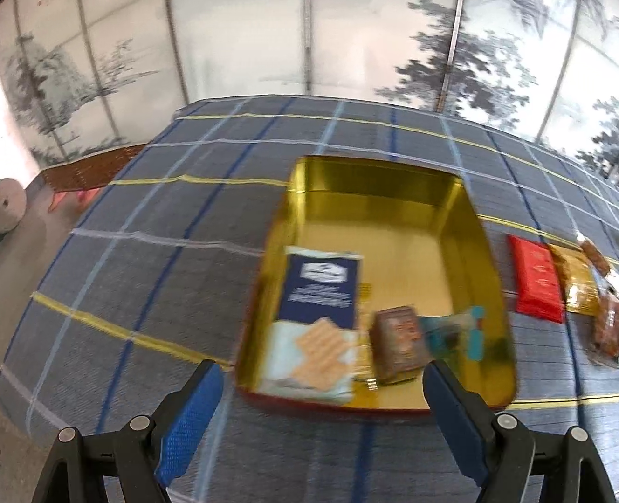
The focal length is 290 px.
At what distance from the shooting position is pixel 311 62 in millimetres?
895

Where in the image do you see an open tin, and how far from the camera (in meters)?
(371, 188), 0.308 meters

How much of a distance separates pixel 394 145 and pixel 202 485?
469 millimetres

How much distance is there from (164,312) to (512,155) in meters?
0.603

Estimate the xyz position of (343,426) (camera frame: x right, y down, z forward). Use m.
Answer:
(0.022, 0.117, 0.167)

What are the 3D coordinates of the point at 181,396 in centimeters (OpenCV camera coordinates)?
(-4.2, 4.5, 7.6)

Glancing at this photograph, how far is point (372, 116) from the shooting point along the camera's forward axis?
489 millimetres

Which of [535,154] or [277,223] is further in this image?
[535,154]

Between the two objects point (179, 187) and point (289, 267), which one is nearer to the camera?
point (289, 267)

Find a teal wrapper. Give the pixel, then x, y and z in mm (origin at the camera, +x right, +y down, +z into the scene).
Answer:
(457, 337), at (108, 60, 182)

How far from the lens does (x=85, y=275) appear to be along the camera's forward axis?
0.857 feet

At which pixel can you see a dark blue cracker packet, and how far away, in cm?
(318, 309), 18.6 cm

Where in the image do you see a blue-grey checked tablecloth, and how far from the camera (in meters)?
(147, 267), 0.264 meters

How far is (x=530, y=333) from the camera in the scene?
20.1cm

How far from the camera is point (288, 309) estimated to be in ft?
0.612

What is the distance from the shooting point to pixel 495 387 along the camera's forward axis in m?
0.152

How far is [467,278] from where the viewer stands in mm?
239

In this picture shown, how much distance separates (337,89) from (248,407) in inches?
42.47

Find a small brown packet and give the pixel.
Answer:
(402, 341)

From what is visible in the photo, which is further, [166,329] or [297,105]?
[297,105]

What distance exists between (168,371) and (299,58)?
3.491 feet

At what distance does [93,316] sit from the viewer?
22.5 cm
